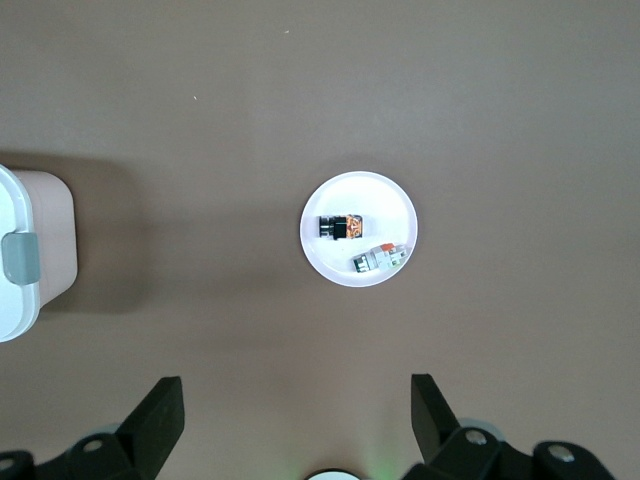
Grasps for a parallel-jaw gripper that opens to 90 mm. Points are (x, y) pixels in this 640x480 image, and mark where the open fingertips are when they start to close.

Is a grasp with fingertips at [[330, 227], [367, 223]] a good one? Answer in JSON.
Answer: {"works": false, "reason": "finger_hits_object"}

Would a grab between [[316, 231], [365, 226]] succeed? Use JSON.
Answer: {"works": true}

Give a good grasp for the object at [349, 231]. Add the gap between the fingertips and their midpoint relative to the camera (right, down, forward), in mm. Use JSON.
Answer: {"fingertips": [[339, 208], [341, 242]], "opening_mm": 55, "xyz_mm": [29, -25, 617]}

